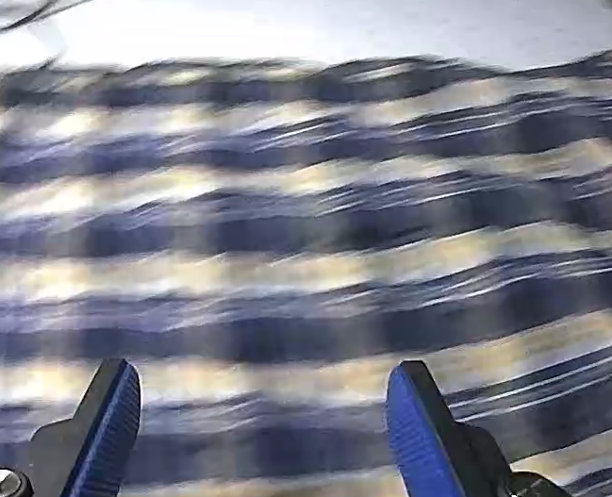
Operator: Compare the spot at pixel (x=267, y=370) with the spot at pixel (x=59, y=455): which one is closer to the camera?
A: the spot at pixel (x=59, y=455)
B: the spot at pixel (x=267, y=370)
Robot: A
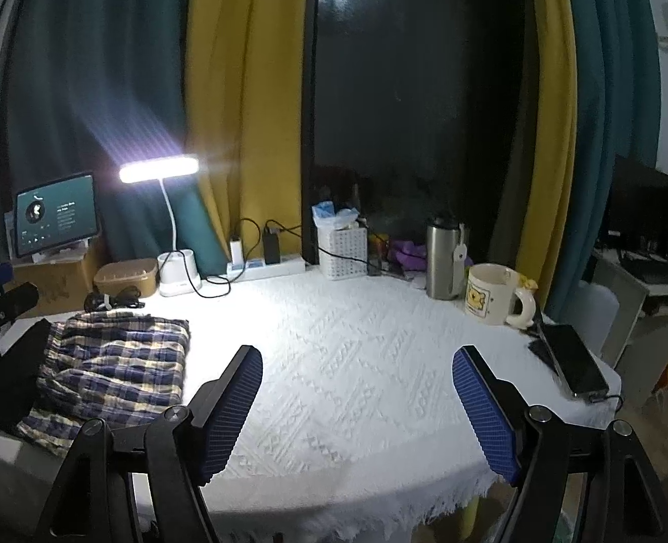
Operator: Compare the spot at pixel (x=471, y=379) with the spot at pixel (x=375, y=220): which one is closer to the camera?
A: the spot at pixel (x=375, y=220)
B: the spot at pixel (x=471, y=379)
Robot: B
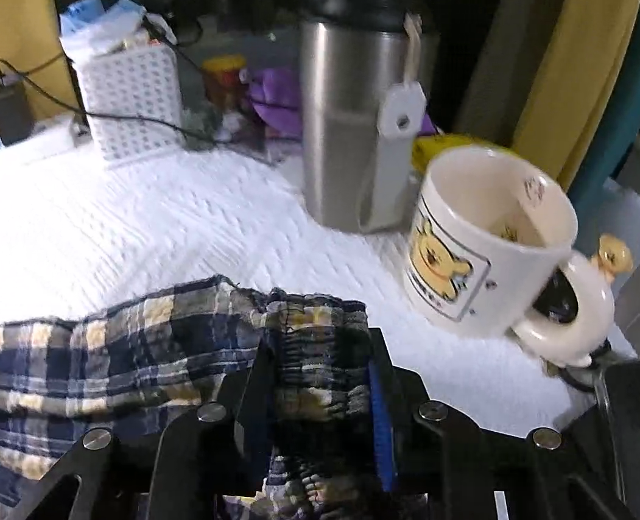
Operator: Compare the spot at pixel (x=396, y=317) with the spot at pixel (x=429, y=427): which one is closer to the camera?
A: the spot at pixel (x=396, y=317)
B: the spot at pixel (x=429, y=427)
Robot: B
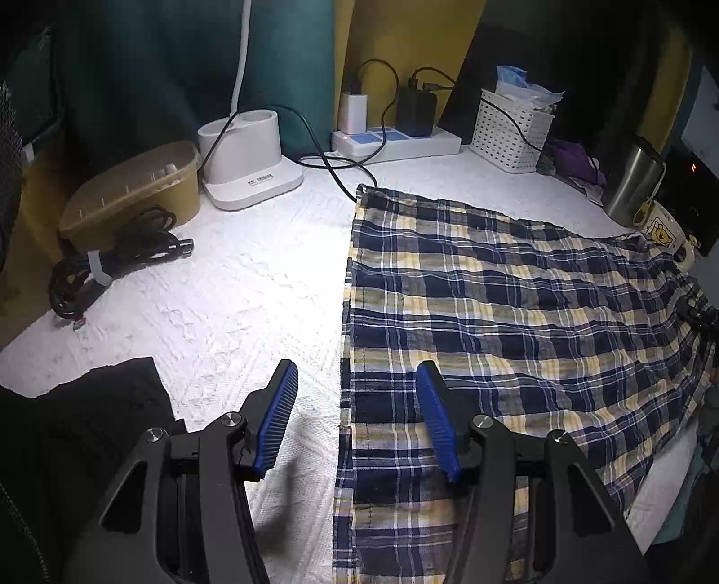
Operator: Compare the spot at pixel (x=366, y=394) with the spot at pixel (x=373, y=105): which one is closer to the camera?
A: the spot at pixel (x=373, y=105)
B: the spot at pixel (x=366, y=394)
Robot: B
